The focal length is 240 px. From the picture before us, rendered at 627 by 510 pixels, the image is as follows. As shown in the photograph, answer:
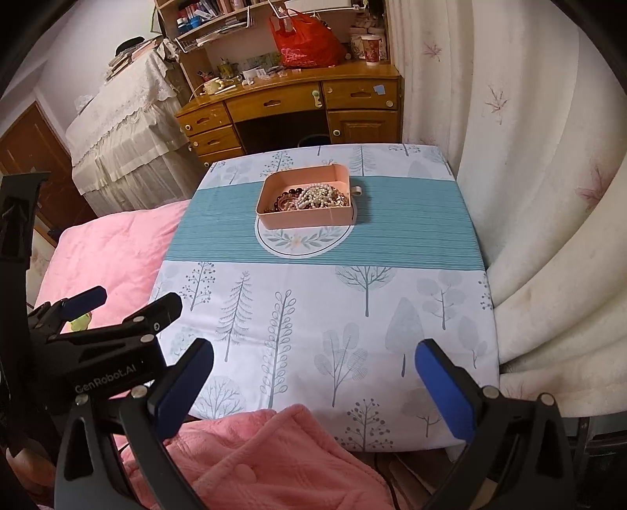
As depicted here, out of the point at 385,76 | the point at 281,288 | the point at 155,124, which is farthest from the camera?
the point at 155,124

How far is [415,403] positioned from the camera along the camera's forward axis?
10.49 inches

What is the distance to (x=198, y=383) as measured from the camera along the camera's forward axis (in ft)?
0.30

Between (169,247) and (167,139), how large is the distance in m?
1.06

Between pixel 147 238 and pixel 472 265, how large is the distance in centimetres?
97.7

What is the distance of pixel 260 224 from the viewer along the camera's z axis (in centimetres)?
47.3

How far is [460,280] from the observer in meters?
0.34

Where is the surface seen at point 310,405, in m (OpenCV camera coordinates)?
(-0.006, 0.185, 0.293)

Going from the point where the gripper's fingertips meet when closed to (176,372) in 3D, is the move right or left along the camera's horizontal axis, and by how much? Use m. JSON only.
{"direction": "left", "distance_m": 0.057}

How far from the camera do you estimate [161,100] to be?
93.7cm

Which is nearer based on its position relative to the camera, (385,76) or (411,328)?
(411,328)

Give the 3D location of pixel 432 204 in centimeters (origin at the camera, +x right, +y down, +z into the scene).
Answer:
(23.4, -13.1, 42.3)

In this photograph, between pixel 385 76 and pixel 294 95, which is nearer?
pixel 385 76

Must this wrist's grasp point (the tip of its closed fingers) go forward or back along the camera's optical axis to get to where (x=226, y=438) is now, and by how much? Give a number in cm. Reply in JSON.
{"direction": "forward", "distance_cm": 6.4}

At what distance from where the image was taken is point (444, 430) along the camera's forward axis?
237 mm

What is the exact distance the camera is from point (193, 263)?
0.46 m

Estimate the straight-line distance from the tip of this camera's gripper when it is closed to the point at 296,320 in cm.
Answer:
23.5

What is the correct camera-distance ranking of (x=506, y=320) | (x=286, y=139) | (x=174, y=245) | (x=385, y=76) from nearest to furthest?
(x=506, y=320) → (x=174, y=245) → (x=385, y=76) → (x=286, y=139)

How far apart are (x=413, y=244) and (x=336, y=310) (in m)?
0.18

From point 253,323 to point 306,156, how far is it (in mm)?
432

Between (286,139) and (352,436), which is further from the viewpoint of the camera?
(286,139)

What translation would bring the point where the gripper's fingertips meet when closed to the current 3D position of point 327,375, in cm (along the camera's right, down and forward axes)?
(1.7, 10.9, 18.1)

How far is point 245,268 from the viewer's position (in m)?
0.42

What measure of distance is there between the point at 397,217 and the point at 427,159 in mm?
217

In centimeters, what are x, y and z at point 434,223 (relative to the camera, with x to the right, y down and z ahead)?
(22.3, -8.7, 40.1)

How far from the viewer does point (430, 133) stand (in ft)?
2.05

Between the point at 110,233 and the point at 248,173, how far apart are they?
2.763 feet
